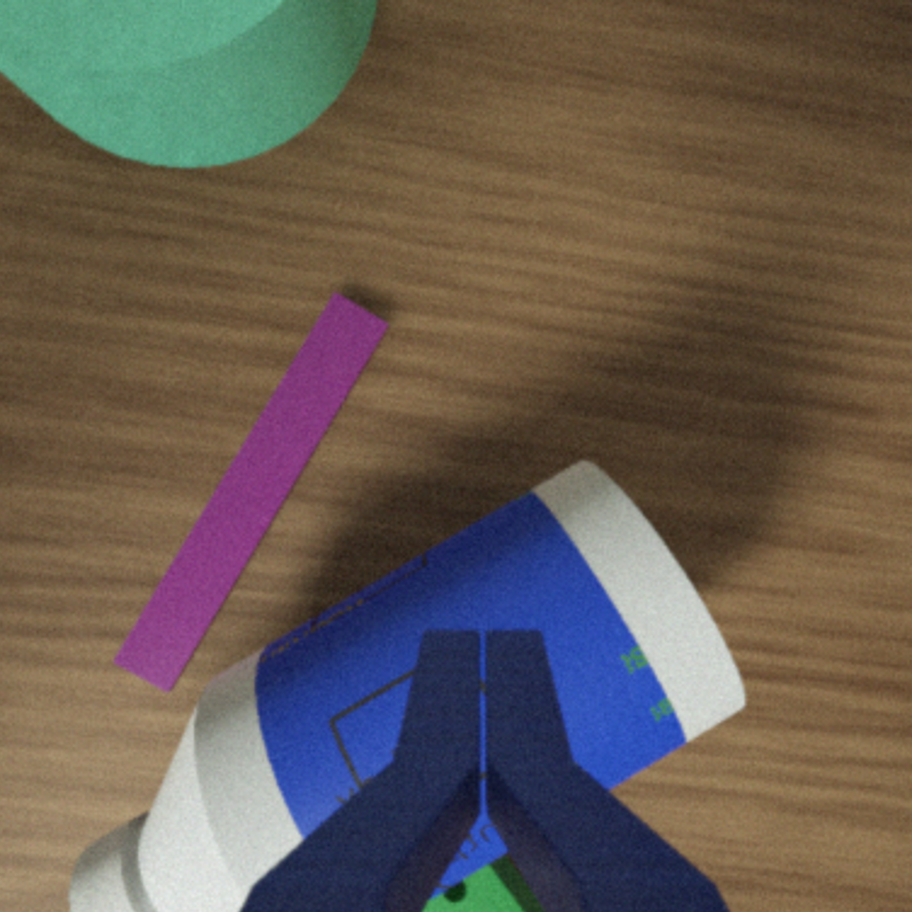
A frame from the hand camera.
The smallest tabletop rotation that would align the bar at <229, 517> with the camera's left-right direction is 59°.
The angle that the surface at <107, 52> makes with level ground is 0°.
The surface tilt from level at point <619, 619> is 12°.
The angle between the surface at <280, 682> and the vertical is 33°.
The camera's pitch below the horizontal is 89°.
